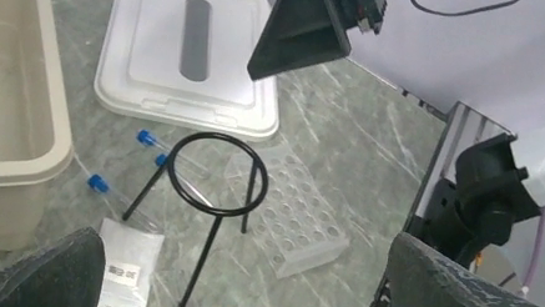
Is the fingertip distance to the white packet at pixel 132,246 shorter than 20 cm?
a) Yes
b) No
b
